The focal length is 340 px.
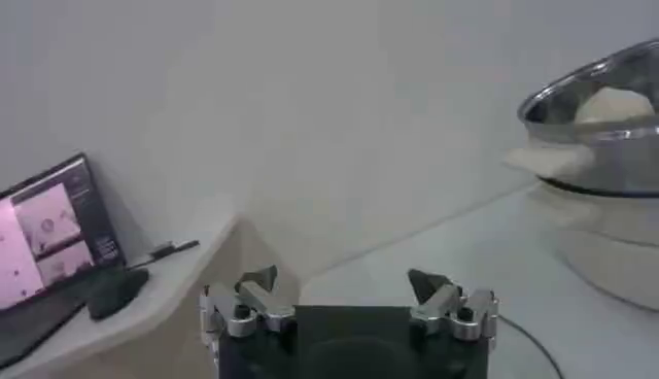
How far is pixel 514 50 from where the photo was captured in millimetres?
615

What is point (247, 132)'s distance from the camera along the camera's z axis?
2.193 feet

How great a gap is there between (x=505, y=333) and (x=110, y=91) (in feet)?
2.514

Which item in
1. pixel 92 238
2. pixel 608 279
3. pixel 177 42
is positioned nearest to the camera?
pixel 608 279

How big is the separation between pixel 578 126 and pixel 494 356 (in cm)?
26.3

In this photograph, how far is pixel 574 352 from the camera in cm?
35.1

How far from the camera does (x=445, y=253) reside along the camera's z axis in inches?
24.11

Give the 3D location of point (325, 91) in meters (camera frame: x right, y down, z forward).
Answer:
(-0.003, -0.187, 0.642)

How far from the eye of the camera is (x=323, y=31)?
24.05 inches

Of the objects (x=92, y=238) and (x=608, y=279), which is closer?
(x=608, y=279)

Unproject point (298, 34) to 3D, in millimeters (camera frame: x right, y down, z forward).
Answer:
(-53, -281, 613)

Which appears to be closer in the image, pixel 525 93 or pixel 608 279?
pixel 608 279

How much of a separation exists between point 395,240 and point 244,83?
44.3 centimetres

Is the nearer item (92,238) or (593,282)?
(593,282)

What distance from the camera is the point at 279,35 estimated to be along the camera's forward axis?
24.17 inches

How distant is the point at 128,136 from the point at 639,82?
0.841m

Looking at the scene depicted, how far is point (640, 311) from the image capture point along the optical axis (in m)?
0.359

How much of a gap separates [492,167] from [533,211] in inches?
12.30

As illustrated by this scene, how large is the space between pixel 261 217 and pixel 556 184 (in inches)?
20.93

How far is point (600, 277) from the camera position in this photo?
0.380 meters

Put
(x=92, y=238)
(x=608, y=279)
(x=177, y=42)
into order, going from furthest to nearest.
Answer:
1. (x=92, y=238)
2. (x=177, y=42)
3. (x=608, y=279)

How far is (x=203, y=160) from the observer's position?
68.6cm

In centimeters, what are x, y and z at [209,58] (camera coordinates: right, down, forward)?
(-21.8, -24.4, 62.8)
